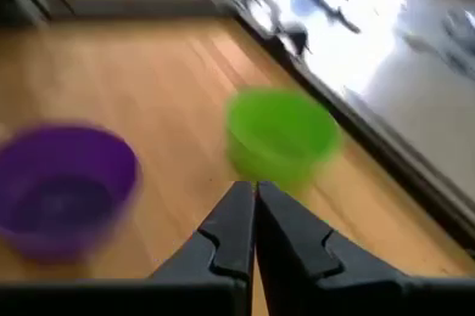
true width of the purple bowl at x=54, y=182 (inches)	4.6
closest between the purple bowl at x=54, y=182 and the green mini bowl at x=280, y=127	purple bowl
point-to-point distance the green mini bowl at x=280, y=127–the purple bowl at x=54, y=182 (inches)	9.6
